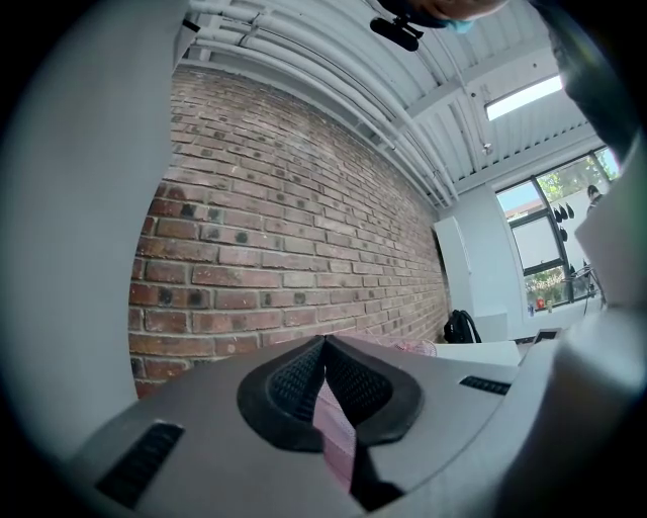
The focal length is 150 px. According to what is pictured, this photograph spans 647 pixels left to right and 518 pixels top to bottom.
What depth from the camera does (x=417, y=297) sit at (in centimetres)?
97.2

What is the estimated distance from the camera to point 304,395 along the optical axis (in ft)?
0.239

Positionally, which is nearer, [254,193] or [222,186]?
[222,186]

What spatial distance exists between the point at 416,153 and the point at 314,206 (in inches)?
61.69

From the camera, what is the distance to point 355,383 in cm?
6.7

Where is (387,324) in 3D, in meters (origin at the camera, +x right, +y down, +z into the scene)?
(0.326, 0.322, 0.701)

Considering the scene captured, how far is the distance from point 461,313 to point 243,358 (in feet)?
5.022

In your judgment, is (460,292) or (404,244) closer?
(404,244)

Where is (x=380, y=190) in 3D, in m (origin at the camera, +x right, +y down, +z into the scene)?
(0.432, -0.522, 1.042)

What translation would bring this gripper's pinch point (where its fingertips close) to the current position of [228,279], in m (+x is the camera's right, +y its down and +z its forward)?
(-0.254, -0.003, 0.252)

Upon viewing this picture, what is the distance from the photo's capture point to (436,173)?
5.349 ft

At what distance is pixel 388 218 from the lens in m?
0.988

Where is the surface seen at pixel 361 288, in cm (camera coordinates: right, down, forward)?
(16.8, 12.4, 64.6)

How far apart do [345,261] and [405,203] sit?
3.741 ft

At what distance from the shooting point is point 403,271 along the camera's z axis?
3.053 ft

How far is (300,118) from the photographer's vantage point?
73.5 cm

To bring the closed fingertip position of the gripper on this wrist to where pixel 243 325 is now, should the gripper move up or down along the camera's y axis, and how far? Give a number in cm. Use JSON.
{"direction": "down", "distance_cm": 11.6}

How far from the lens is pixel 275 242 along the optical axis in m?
0.467

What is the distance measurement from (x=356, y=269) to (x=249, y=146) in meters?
0.681

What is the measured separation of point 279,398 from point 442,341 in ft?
5.877

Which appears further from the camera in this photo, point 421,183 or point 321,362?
point 421,183

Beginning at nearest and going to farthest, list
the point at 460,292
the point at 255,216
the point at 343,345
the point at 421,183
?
the point at 343,345
the point at 255,216
the point at 460,292
the point at 421,183

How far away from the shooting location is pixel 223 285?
1.156 feet

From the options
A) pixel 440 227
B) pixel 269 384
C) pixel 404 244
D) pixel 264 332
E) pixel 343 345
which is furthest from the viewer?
pixel 440 227

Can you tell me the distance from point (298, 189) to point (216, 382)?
630 millimetres

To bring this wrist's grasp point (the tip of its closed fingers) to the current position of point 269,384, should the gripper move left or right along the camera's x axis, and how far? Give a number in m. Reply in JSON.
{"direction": "left", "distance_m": 0.030}

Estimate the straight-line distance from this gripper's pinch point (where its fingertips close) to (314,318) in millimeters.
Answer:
397
